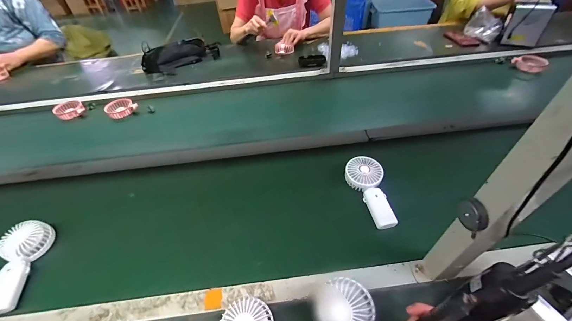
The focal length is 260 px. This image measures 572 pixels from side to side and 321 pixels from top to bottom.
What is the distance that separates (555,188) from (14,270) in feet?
2.924

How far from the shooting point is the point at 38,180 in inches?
26.16

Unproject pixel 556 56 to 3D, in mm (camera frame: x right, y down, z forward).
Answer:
(862, -333, 818)

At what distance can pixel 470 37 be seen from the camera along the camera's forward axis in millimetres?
1083

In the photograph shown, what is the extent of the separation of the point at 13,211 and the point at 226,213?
498 millimetres

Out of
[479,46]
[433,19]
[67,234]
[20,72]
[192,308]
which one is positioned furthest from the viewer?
[433,19]

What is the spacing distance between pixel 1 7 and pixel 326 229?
64.54 inches

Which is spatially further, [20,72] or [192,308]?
[20,72]

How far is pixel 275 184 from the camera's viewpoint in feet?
2.551

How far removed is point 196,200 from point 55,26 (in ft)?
4.078

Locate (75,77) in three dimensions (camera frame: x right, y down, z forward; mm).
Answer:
(-889, -350, 1084)

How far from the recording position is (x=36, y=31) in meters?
1.196

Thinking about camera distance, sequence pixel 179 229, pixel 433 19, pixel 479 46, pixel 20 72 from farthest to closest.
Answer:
pixel 433 19
pixel 20 72
pixel 479 46
pixel 179 229

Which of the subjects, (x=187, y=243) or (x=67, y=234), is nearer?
(x=67, y=234)

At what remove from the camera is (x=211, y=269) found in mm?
756

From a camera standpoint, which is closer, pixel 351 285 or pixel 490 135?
pixel 351 285

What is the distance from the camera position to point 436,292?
1.475 ft

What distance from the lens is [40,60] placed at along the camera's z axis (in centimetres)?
121.9

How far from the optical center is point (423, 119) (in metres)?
1.156

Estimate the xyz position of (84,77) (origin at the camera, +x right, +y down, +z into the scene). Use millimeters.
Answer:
(-856, -354, 1092)

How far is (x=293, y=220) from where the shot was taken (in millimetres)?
774

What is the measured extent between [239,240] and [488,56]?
3.578 feet

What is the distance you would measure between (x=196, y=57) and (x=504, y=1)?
1.321m
